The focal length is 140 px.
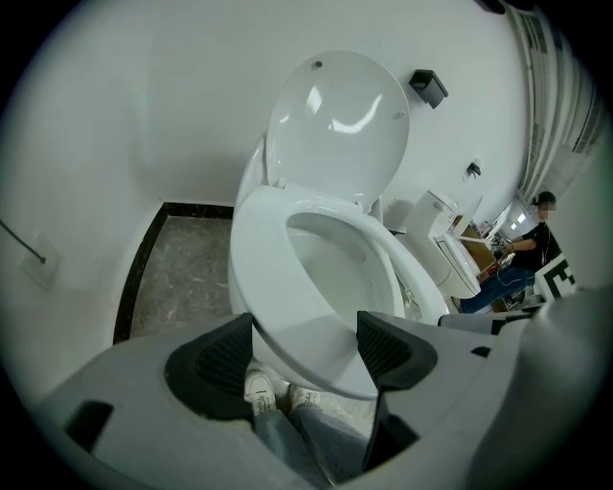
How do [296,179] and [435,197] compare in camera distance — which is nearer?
[296,179]

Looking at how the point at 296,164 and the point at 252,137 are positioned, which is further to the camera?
the point at 252,137

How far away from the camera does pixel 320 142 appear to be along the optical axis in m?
0.307

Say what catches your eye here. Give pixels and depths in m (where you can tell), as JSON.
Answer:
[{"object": "toilet seat", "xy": [286, 286]}, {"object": "bowl", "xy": [335, 257], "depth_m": 0.456}]

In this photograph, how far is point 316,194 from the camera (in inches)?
14.29

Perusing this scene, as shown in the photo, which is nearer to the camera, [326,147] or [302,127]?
[302,127]

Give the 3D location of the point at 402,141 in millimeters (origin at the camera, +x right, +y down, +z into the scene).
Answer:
(273, -291, 313)

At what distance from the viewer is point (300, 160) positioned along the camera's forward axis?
1.067ft

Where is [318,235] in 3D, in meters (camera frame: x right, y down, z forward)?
(0.036, -0.023, 0.430)

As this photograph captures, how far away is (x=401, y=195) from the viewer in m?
0.961

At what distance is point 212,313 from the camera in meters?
0.441

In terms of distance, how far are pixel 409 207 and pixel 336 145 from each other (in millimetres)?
1133

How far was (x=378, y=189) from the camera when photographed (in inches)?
15.65

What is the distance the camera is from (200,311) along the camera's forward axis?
1.406 feet

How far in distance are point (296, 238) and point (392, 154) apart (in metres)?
0.372

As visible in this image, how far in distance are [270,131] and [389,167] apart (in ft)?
1.096

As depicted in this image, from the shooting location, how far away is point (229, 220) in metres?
0.752

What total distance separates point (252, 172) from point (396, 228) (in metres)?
1.428
